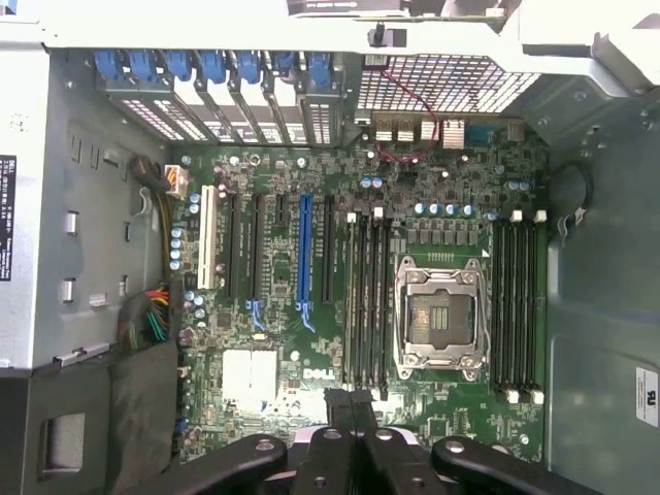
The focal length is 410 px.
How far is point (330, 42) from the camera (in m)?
0.20
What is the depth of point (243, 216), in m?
0.35
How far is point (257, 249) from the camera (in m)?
0.34
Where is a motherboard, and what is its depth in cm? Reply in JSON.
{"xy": [349, 268], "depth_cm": 34.4}
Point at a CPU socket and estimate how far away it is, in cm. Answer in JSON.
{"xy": [440, 332], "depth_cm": 34.0}
